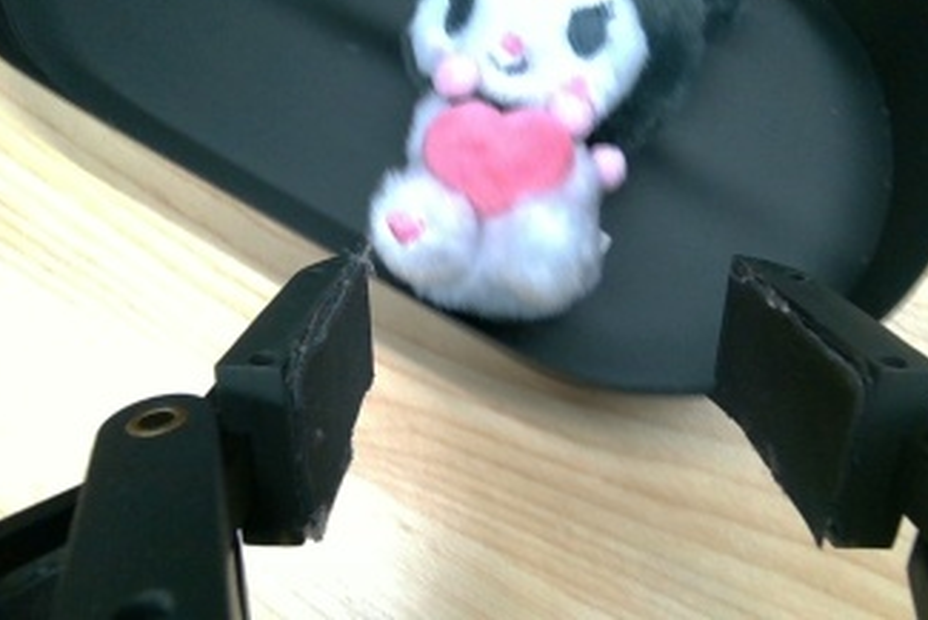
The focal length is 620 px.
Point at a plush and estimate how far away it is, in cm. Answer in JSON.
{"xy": [561, 24], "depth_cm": 13.7}
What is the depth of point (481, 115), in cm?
13.3
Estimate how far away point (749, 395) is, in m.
0.098
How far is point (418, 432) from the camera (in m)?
0.168
